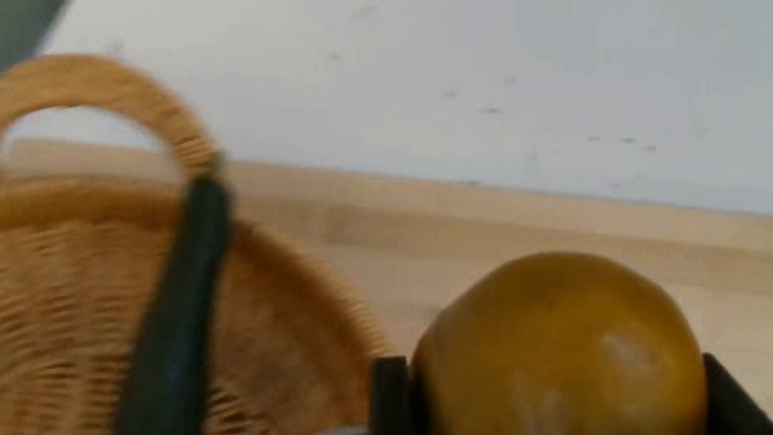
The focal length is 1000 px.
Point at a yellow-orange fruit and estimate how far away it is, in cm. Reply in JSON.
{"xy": [565, 407], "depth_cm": 15.4}
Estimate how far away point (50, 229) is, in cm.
41.6
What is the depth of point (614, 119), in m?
0.542
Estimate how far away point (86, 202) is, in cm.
40.8
